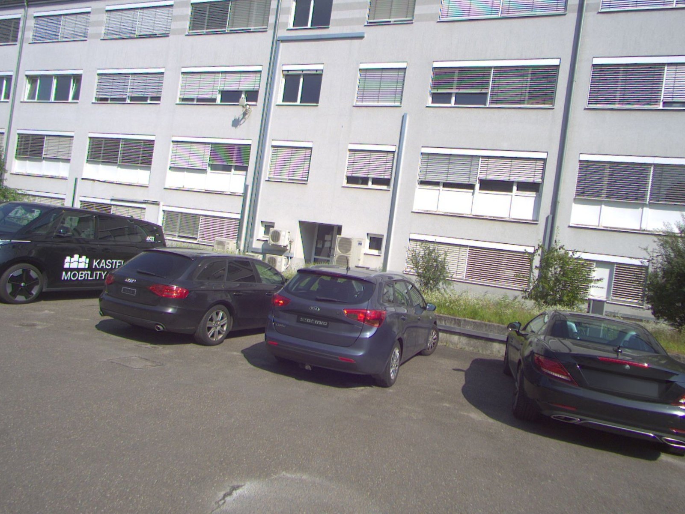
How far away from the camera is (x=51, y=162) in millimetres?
22648

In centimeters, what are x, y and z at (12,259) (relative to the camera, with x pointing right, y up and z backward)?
(-583, -5, -769)

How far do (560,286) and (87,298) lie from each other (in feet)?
39.5

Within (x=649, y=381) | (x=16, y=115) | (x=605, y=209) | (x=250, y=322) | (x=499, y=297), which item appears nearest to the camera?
(x=649, y=381)

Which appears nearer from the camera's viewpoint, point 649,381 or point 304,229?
point 649,381

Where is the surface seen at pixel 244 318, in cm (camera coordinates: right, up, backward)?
(-165, -101, -720)

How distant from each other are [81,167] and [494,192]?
19.6 metres

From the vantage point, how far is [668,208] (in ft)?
41.7

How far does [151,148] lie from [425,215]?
1745cm

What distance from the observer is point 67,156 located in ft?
72.5

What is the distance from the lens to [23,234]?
7.91m

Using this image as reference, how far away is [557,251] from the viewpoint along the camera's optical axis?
11.4 metres

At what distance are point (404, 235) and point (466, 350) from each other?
6.93 meters

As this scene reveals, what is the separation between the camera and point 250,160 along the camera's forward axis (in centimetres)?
1801

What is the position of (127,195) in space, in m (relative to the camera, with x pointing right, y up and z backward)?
(-10.13, 2.76, -20.43)

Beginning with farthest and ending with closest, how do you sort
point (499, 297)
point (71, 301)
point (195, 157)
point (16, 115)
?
point (16, 115), point (195, 157), point (499, 297), point (71, 301)

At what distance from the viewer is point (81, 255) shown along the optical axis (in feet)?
29.6

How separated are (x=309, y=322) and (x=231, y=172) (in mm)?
14567

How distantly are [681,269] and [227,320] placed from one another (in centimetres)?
959

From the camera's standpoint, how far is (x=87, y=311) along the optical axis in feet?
26.7

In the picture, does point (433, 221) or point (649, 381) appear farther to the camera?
point (433, 221)

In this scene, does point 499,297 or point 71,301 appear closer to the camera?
point 71,301

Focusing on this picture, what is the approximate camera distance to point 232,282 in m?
7.08
